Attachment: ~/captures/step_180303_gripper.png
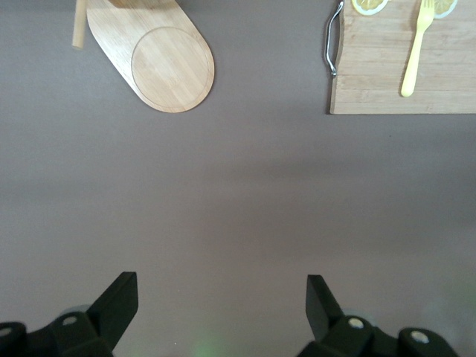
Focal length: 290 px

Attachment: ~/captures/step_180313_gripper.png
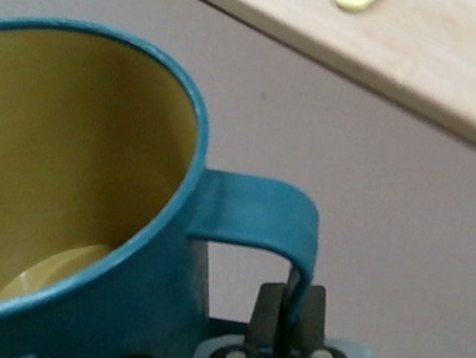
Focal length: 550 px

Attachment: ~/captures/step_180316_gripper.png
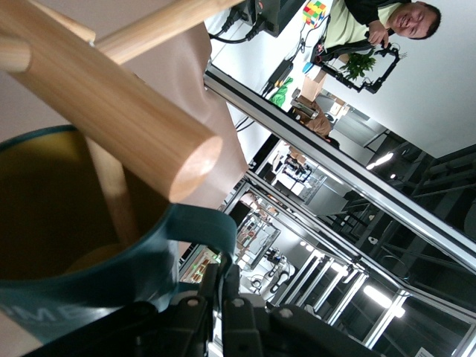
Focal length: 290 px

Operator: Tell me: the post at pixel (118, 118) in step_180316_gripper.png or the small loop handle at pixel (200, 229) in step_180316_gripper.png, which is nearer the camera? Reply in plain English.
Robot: Between the post at pixel (118, 118) in step_180316_gripper.png and the small loop handle at pixel (200, 229) in step_180316_gripper.png, the one more in the foreground is the post.
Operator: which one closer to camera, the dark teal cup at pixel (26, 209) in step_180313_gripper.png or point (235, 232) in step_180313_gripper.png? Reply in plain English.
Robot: From the camera's viewpoint, the closer of the dark teal cup at pixel (26, 209) in step_180313_gripper.png and point (235, 232) in step_180313_gripper.png is point (235, 232) in step_180313_gripper.png.
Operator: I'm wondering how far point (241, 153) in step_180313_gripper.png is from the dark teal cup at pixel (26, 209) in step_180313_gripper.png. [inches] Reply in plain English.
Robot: Point (241, 153) in step_180313_gripper.png lies at a distance from the dark teal cup at pixel (26, 209) in step_180313_gripper.png of about 5 in.
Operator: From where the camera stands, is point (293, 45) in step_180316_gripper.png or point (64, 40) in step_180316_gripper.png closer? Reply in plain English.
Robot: Out of point (293, 45) in step_180316_gripper.png and point (64, 40) in step_180316_gripper.png, closest to the camera is point (64, 40) in step_180316_gripper.png.
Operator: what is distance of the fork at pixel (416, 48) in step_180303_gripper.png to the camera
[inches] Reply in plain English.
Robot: The fork at pixel (416, 48) in step_180303_gripper.png sits 19 in from the camera.
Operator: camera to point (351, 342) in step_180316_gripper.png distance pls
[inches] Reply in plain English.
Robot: Point (351, 342) in step_180316_gripper.png has a depth from the camera of 4 in.
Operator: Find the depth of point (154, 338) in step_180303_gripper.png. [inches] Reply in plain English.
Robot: Seen from the camera, point (154, 338) in step_180303_gripper.png lies at a depth of 24 in.
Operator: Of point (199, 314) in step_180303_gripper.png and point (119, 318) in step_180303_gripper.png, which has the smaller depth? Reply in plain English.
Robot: Depth-wise, of point (199, 314) in step_180303_gripper.png and point (119, 318) in step_180303_gripper.png, the nearer is point (119, 318) in step_180303_gripper.png.
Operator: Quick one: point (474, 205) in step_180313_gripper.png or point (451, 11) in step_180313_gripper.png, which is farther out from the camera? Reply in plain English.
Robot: Checking point (451, 11) in step_180313_gripper.png against point (474, 205) in step_180313_gripper.png, the farther from the camera turns out to be point (451, 11) in step_180313_gripper.png.
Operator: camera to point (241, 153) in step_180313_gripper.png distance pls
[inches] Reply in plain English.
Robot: The distance from the camera to point (241, 153) in step_180313_gripper.png is 11 in.
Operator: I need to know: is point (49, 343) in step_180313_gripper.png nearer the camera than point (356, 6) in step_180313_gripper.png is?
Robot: Yes
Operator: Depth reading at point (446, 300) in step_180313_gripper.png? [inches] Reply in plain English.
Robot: The distance from the camera to point (446, 300) in step_180313_gripper.png comes out to 9 in.
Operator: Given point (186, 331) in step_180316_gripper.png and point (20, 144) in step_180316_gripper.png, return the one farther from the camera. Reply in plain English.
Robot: For point (186, 331) in step_180316_gripper.png versus point (20, 144) in step_180316_gripper.png, the deeper object is point (20, 144) in step_180316_gripper.png.
